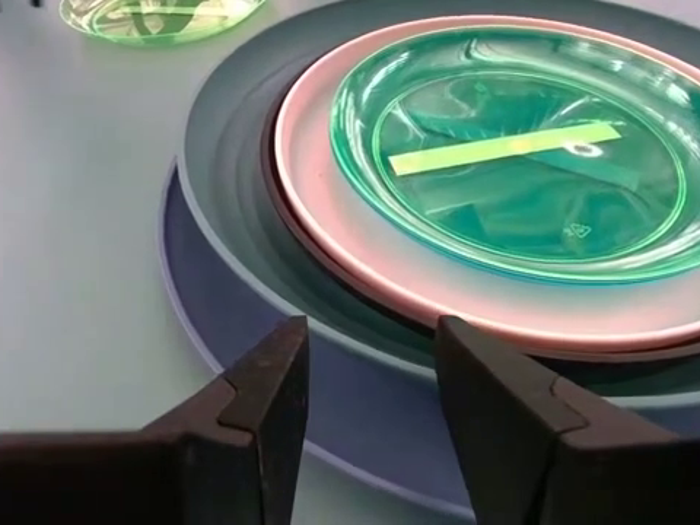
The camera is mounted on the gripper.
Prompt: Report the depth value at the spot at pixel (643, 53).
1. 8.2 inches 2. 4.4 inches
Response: 1

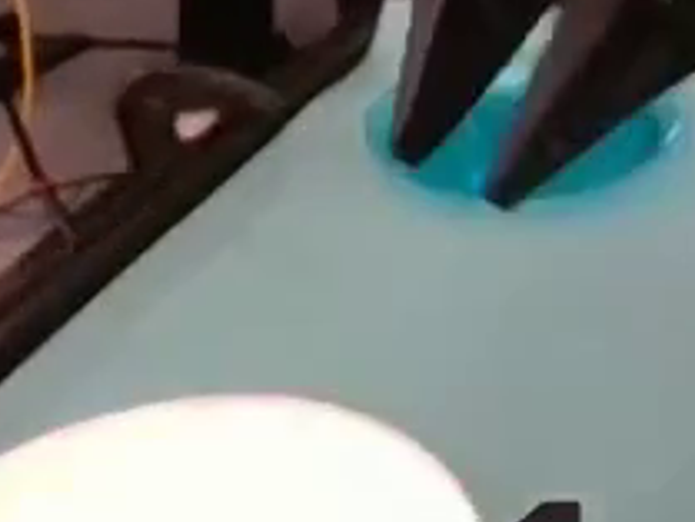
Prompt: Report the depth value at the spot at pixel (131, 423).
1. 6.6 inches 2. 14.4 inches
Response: 2

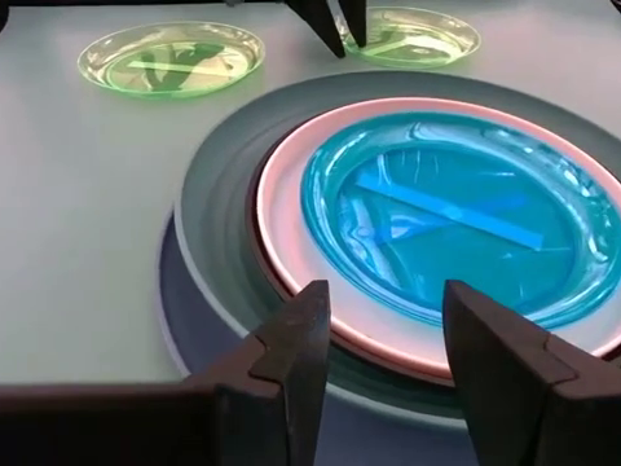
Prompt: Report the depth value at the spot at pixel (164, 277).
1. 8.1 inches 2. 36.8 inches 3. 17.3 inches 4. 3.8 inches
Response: 1

